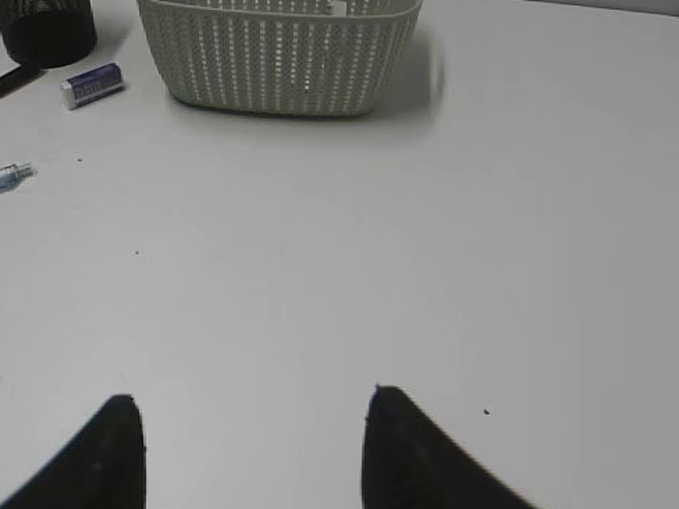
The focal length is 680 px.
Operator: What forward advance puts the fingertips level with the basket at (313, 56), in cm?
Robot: 41.0
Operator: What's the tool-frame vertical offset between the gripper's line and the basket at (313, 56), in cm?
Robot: up 3.1
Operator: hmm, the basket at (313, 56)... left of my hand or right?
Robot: right
